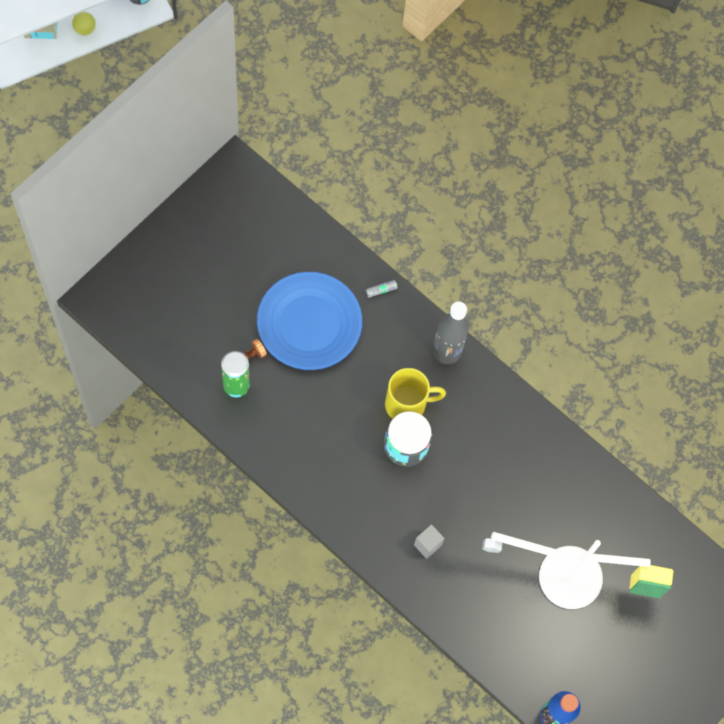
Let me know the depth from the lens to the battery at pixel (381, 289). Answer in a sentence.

The range from the camera to the battery at pixel (381, 289) is 3.41 m.

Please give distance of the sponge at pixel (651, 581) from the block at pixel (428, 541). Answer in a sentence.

The sponge at pixel (651, 581) and the block at pixel (428, 541) are 0.44 m apart.

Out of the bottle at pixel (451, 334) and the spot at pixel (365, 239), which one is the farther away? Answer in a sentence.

Seen from the camera, of the bottle at pixel (451, 334) and the spot at pixel (365, 239) the further one is the spot at pixel (365, 239).

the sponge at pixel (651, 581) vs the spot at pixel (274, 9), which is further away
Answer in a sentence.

For the sponge at pixel (651, 581) versus the spot at pixel (274, 9), the deeper object is the spot at pixel (274, 9).

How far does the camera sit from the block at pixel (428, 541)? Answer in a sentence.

From where the picture was taken, the block at pixel (428, 541) is about 3.19 m away.

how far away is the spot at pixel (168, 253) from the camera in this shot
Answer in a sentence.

In this image, the depth of the spot at pixel (168, 253) is roughly 3.43 m.

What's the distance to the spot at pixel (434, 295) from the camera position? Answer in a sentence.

The camera sees the spot at pixel (434, 295) at a depth of 4.35 m.

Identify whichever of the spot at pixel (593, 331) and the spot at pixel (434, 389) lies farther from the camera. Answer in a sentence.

Measured from the camera, the farther of the spot at pixel (593, 331) and the spot at pixel (434, 389) is the spot at pixel (593, 331).

